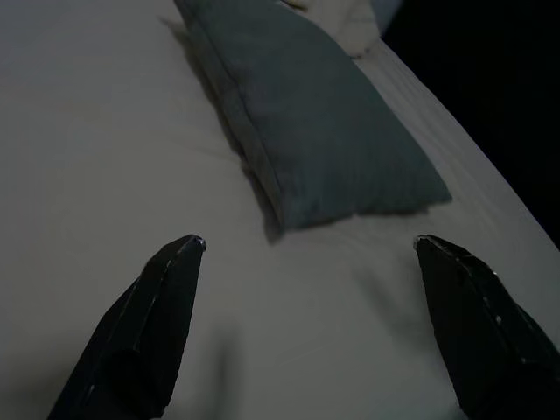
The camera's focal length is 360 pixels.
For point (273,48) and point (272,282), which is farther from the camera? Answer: point (273,48)
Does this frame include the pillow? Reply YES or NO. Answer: YES
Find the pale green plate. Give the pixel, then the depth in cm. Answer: not in frame
